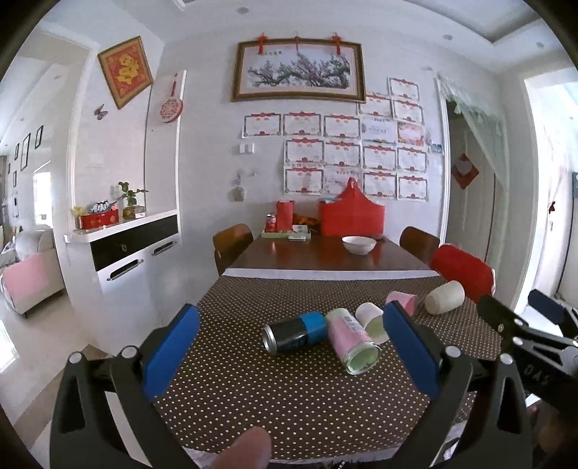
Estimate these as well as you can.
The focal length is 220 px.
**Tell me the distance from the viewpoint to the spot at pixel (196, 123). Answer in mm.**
approximately 1437 mm

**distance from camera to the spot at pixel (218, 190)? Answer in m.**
approximately 1.559 m

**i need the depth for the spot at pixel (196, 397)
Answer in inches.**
approximately 10.5 in

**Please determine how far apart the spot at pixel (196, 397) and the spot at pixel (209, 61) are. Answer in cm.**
approximately 208.7 cm

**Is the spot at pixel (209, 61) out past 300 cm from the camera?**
no

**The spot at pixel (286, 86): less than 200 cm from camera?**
yes

